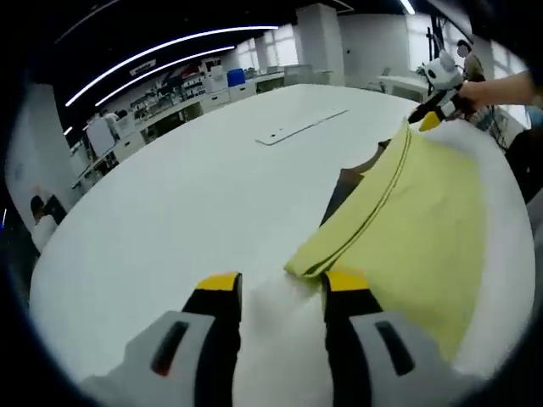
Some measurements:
[INFO] closer one (the surface at (x=287, y=232), the surface at (x=181, y=229)): the surface at (x=287, y=232)
[INFO] estimated depth of the surface at (x=267, y=113): 517 mm
[INFO] farther from lens, the surface at (x=381, y=293) or the surface at (x=325, y=192): the surface at (x=325, y=192)
[INFO] the surface at (x=140, y=287) vs the surface at (x=242, y=176) nearer camera: the surface at (x=140, y=287)
[INFO] line length the surface at (x=267, y=113) to the surface at (x=242, y=176): 346 mm
[INFO] Euclidean the surface at (x=381, y=293)–the surface at (x=140, y=287): 242 mm
